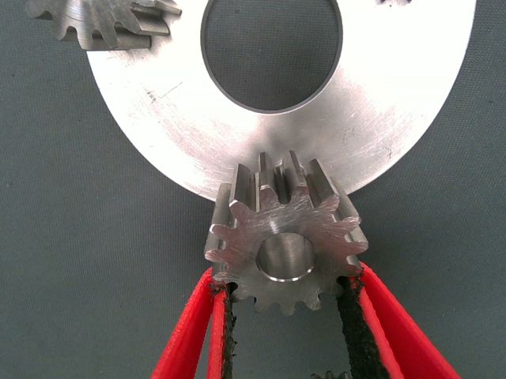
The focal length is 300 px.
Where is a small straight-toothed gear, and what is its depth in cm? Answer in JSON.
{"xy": [288, 254], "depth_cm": 8.2}
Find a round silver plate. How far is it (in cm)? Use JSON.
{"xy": [389, 86], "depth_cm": 11.0}
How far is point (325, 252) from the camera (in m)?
0.074
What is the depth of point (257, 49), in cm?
11.3
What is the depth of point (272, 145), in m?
0.123
